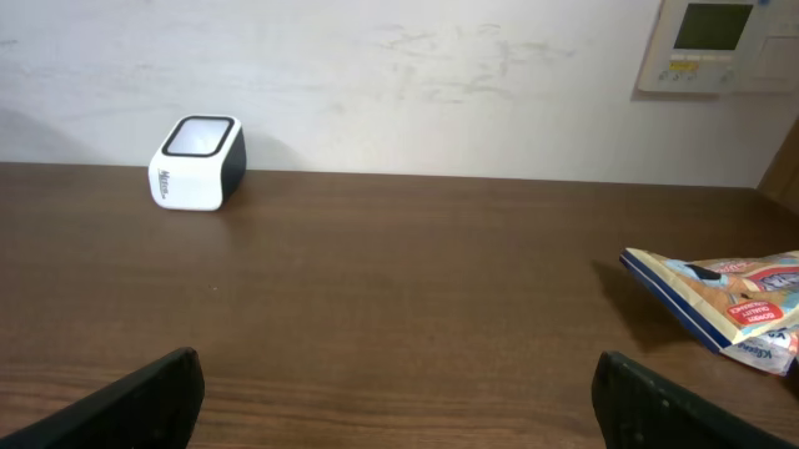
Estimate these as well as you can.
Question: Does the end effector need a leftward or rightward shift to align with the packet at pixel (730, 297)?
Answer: Right

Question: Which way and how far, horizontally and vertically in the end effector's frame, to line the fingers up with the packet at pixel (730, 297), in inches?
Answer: Right: 9.1 in, down: 3.6 in

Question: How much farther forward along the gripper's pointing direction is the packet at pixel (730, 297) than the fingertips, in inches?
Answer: 6.3 in

